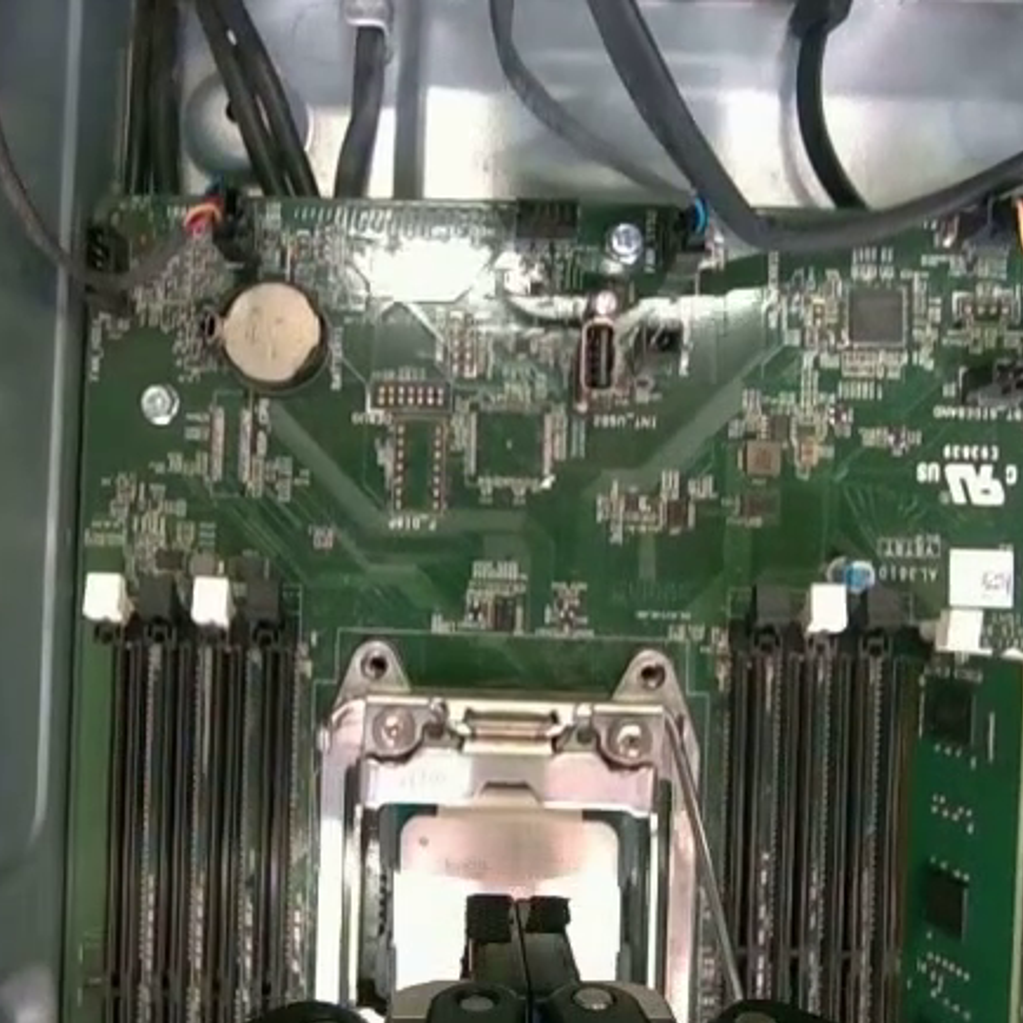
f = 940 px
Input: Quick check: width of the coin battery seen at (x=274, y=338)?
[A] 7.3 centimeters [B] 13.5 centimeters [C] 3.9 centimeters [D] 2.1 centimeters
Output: D
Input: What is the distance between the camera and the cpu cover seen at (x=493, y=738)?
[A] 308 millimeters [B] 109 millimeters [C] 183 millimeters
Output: C
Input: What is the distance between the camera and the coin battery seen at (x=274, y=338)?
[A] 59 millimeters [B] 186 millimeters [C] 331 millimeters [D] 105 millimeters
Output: B
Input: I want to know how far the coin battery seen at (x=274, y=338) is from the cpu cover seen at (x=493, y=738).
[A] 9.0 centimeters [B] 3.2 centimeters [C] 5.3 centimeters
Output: A
